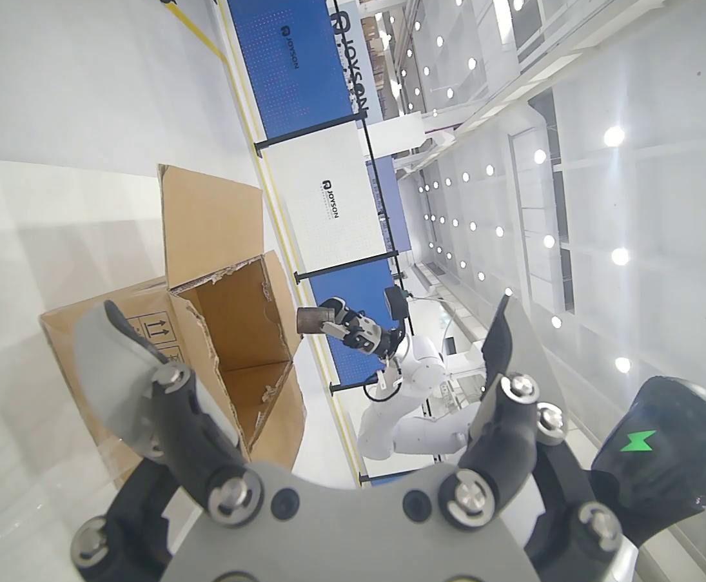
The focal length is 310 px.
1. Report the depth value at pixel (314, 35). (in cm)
Somewhere near 272.0 centimetres.
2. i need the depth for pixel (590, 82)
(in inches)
149.2 inches or so.
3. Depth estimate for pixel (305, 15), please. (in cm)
Looks like 266.7 centimetres.
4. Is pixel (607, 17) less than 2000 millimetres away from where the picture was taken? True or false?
false
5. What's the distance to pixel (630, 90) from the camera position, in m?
Roughly 3.331 metres.
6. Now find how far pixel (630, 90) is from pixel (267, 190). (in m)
I'd say 4.354 metres.
